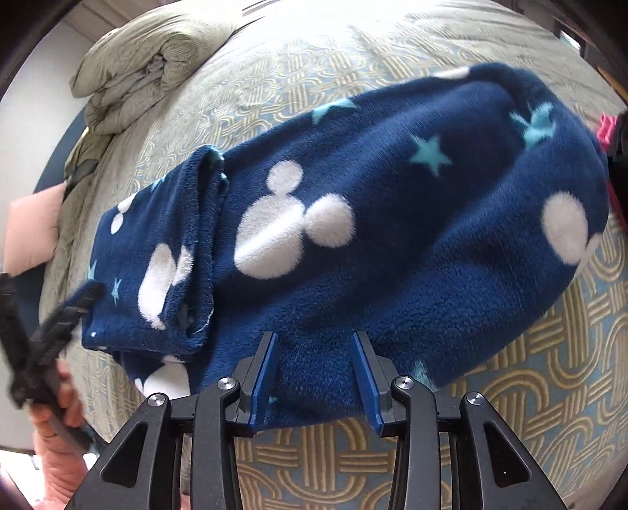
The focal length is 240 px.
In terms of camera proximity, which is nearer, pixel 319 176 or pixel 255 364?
pixel 255 364

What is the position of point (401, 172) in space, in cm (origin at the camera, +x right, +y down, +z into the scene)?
(5.0, -6.1, 12.9)

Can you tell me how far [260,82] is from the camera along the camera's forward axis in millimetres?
307

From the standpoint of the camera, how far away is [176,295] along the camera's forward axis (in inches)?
6.11

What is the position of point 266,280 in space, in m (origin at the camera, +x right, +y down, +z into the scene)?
(-0.032, 0.003, 0.157)

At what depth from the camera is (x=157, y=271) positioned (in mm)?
175

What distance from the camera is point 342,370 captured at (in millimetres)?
126

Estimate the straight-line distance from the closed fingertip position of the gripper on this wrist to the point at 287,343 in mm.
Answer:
22

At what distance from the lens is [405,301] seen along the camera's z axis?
4.88 inches

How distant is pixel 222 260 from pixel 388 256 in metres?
0.118

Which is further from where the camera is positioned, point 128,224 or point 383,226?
point 128,224

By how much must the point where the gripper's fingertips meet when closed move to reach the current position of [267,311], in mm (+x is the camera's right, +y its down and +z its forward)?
(-33, -14, 25)

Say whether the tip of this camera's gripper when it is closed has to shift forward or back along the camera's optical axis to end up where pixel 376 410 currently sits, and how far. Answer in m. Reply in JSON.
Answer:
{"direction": "back", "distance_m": 0.057}

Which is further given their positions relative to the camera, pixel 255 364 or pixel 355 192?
pixel 355 192

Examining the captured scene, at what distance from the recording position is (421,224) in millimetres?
128

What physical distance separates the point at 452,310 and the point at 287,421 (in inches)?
4.62

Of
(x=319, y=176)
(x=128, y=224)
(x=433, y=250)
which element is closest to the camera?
(x=433, y=250)

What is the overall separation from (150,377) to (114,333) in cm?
6.1

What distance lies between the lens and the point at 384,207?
0.437 feet

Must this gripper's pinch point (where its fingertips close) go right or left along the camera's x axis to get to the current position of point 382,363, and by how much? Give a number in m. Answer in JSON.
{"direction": "right", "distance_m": 0.027}

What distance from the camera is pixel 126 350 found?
0.579 feet

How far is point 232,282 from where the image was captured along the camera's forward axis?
165mm

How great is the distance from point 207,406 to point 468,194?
16.5 centimetres

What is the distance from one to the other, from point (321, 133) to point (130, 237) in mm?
222

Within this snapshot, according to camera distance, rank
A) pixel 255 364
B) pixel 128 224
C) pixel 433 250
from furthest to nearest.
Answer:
pixel 128 224
pixel 433 250
pixel 255 364

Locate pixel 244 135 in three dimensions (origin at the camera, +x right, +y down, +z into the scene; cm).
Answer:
(-9.1, -17.9, 26.4)

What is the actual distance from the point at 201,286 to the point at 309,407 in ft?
0.370
